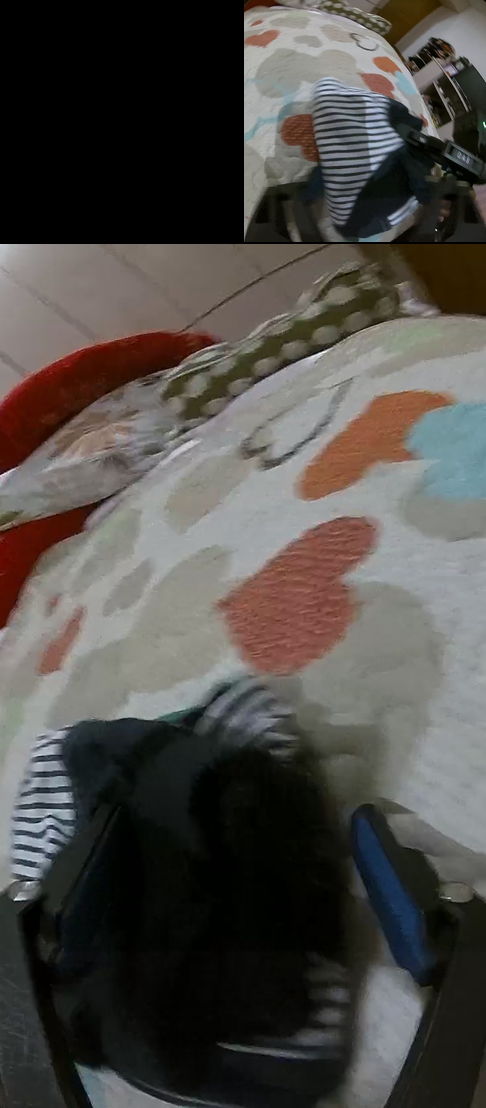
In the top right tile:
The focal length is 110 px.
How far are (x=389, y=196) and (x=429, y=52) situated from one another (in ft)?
7.50

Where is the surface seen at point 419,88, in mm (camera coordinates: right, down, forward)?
(789, -473, 1476)

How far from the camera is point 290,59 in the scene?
0.14 metres

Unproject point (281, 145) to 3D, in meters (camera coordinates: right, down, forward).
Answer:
(-0.086, 0.025, 0.094)

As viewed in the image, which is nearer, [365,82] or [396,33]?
[365,82]

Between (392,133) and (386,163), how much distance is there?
0.106 feet

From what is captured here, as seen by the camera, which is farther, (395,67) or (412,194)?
(395,67)

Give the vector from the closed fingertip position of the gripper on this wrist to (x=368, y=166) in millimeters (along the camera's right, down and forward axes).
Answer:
(1, 0, -37)

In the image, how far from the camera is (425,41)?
6.138ft

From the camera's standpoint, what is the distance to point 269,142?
0.09 meters

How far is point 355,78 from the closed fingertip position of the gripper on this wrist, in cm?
14.8

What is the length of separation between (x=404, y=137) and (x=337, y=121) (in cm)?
8.7

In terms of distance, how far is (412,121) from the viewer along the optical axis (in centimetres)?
15.0

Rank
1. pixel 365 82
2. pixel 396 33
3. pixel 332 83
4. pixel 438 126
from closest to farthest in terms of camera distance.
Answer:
pixel 332 83, pixel 365 82, pixel 438 126, pixel 396 33

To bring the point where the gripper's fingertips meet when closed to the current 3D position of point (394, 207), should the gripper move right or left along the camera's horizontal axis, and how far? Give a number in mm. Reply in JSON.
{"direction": "right", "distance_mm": 27}

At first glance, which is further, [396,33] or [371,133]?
[396,33]

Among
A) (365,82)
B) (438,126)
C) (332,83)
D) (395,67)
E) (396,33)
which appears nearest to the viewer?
(332,83)

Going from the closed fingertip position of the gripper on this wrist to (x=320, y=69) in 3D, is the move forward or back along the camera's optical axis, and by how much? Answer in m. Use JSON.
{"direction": "forward", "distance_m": 0.041}

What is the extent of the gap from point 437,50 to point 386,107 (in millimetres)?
2158

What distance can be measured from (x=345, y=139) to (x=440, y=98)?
1.72 meters

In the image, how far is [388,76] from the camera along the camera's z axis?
0.28m

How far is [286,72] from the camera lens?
0.427 ft

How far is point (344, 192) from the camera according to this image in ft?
0.27

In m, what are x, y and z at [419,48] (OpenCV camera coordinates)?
(1.228, -1.659, 2.015)

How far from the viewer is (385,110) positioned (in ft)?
0.41

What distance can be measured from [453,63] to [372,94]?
2065mm

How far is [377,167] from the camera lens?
9.4 centimetres
